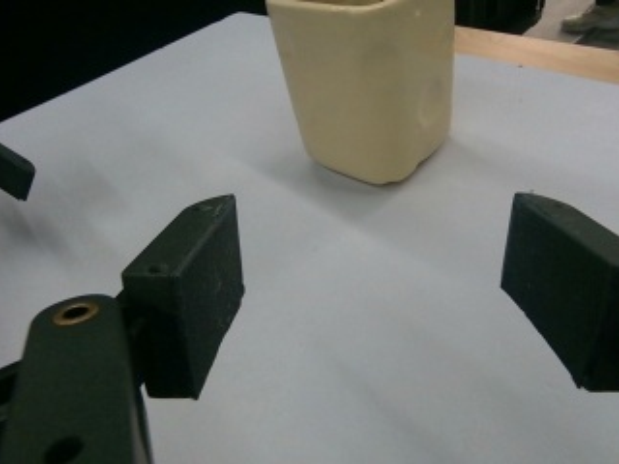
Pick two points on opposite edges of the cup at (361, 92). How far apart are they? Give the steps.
Actual span ≈ 9.9 cm
Opposite edges: (289, 92), (451, 92)
Apparent span = 451 - 289 = 162 px
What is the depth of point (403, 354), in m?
0.190
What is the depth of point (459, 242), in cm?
23.2
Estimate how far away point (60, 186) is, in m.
0.333
